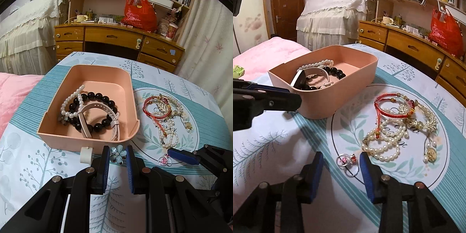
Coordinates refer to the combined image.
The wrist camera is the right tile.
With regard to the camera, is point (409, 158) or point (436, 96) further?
point (436, 96)

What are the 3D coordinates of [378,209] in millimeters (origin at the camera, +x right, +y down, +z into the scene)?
(32, 93, 90)

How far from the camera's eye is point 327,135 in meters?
0.145

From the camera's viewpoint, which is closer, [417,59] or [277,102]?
[277,102]

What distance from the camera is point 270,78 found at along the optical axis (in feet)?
0.561

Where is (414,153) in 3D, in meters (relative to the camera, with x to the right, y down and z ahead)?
(0.087, 0.047, 0.135)

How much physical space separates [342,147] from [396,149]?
68 millimetres

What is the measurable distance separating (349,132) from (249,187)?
0.151m

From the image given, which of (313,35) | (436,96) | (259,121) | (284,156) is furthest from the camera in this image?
(313,35)

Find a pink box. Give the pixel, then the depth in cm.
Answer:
(360,77), 17.7 cm

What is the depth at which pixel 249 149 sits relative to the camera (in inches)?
4.62

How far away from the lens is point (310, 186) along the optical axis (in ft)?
0.220

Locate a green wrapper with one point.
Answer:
[236, 71]

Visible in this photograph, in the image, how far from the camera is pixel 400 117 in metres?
0.152

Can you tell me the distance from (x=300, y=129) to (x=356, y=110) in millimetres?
85

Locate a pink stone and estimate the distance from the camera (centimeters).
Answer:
(345,161), 12.5 centimeters

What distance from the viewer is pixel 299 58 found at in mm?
200

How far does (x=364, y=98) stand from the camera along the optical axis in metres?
0.193

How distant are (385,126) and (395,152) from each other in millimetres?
40

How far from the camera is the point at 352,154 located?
0.426 ft
